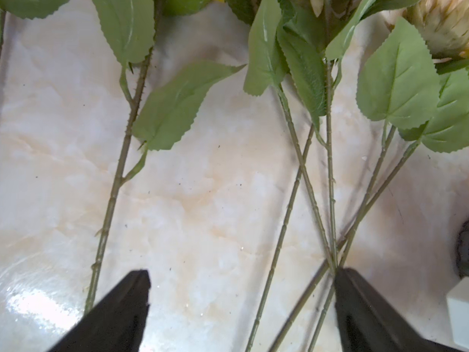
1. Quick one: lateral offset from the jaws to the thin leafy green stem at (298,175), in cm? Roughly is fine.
5 cm to the right
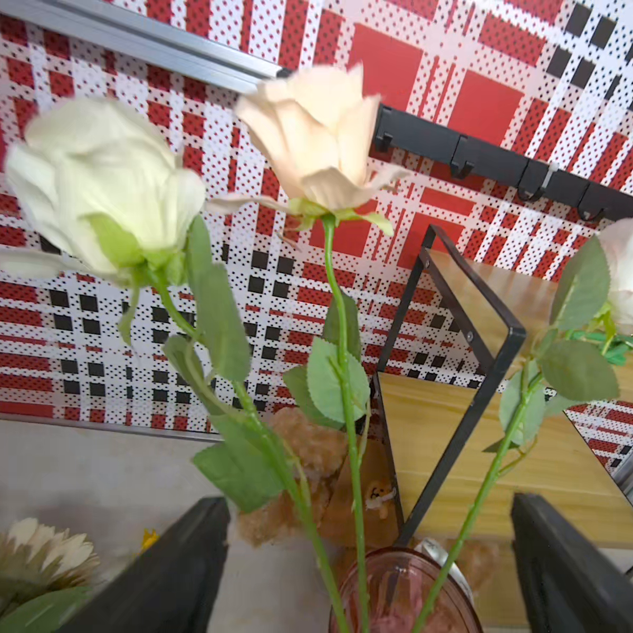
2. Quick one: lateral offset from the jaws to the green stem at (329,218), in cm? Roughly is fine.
2 cm to the left
